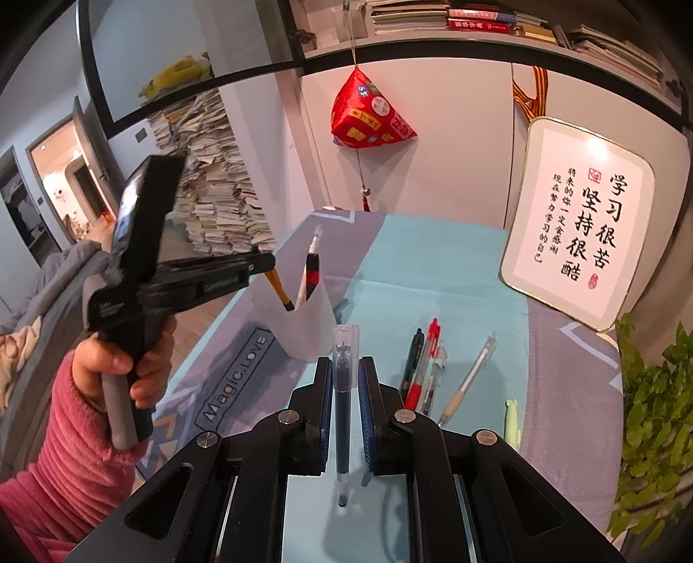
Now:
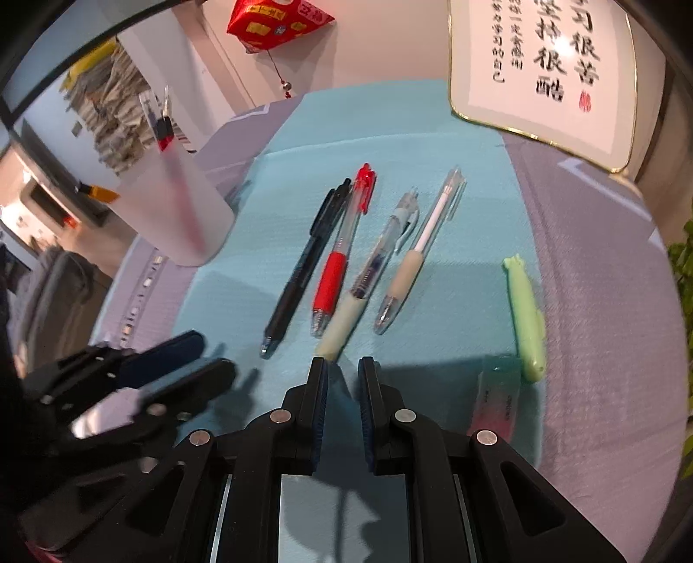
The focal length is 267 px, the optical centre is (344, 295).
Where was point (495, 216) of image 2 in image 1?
[508, 371]
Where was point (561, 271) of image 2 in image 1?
[538, 407]
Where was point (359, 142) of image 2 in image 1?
[433, 293]
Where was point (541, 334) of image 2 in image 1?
[517, 442]
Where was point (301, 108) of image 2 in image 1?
[385, 232]
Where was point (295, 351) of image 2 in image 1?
hidden
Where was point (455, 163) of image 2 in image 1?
[493, 330]
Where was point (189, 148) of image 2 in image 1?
[256, 204]
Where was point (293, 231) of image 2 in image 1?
[387, 359]
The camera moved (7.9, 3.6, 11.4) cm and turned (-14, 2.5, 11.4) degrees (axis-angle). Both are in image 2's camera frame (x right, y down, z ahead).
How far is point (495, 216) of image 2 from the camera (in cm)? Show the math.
In image 1: (508, 371)
Lens distortion: too large to triangulate
Depth by eye ≈ 14.8 cm
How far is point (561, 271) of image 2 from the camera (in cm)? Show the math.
In image 1: (538, 407)
Lens distortion: too large to triangulate
Depth by eye ≈ 12.0 cm
